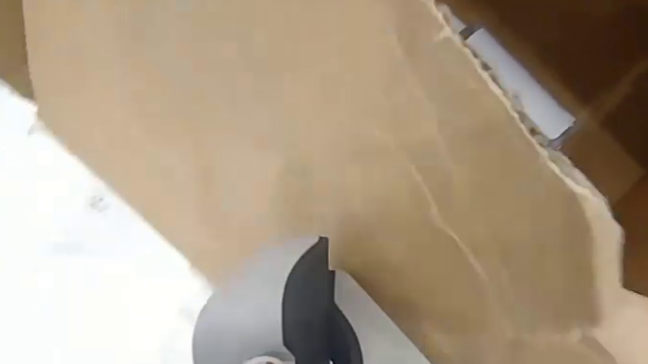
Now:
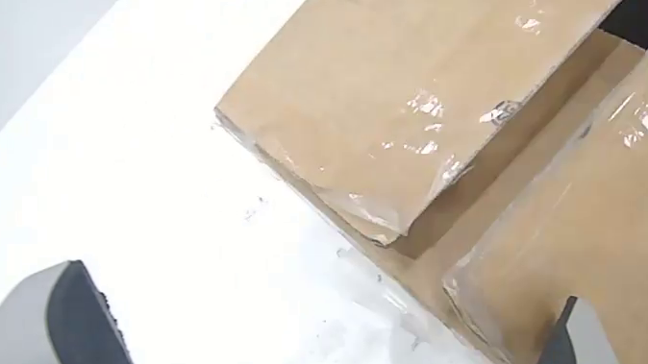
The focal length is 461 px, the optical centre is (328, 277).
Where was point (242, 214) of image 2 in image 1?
[90, 202]
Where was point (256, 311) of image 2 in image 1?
[106, 311]
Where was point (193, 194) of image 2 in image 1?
[31, 172]
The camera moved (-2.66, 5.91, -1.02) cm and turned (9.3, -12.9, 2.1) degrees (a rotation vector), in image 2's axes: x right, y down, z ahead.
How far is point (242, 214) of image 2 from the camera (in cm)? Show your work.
In image 1: (90, 202)
Lens distortion: small
Without the rotation = (90, 202) rotated by (-9.3, 12.9, -2.1) degrees = (211, 287)
Shift in y = 287 − 214 = 73 px
Pixels from centre = 287 − 277 = 10 px
Depth = (focal length × move down − pixels from centre × move ahead) ÷ shift = (461 × 5.91 − 10 × (-1.02)) ÷ 73 = (2724.51 − (-10.2)) ÷ 73 = 2734.71 ÷ 73 = 37.5 cm
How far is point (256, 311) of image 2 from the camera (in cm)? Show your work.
In image 1: (106, 311)
Lens distortion: small
Without the rotation = (106, 311) rotated by (-9.3, 12.9, -2.1) degrees = (222, 388)
Shift in y = 388 − 311 = 77 px
Pixels from centre = 388 − 277 = 111 px
Depth = (focal length × move down − pixels from centre × move ahead) ÷ shift = (461 × 5.91 − 111 × (-1.02)) ÷ 77 = (2724.51 − (-113.22)) ÷ 77 = 2837.73 ÷ 77 = 36.9 cm
